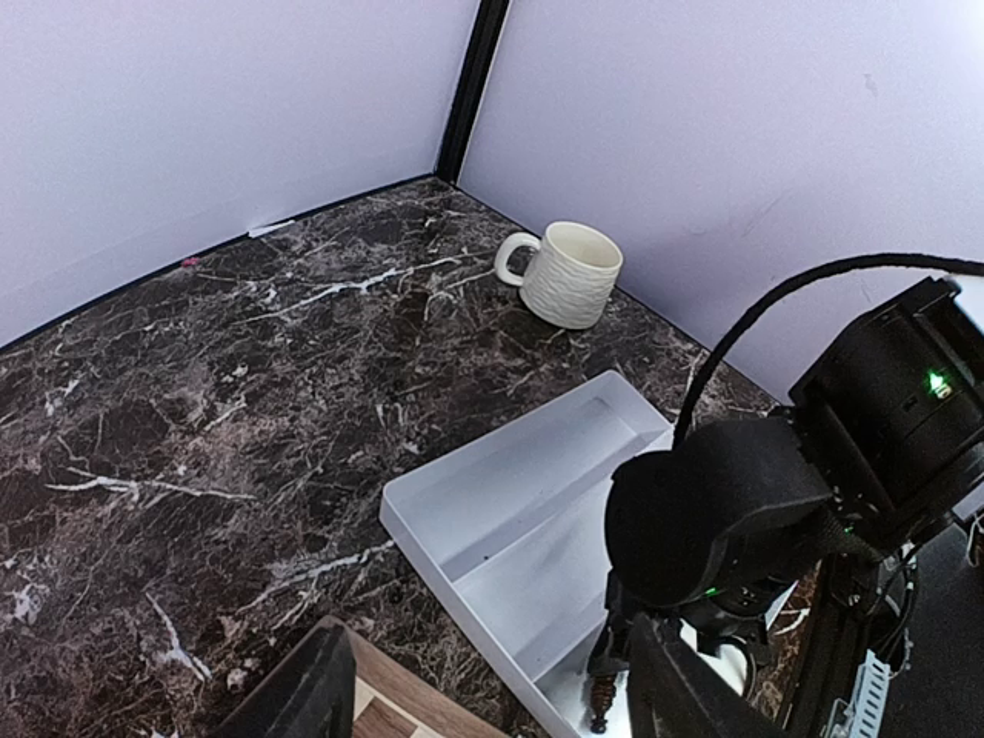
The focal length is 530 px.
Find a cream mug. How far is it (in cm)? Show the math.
Pixel: (565, 285)
Edges: (504, 241), (609, 294)
Size in the image = sqrt((609 - 504)^2 + (294 - 241)^2) = 118 px
True size ≈ 12.6 cm
Distance = focal length * true size / size in the image = 530 * 12.6 / 118 = 56.6 cm
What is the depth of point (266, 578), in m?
0.313
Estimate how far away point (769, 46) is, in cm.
47.6
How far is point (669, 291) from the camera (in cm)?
71.6
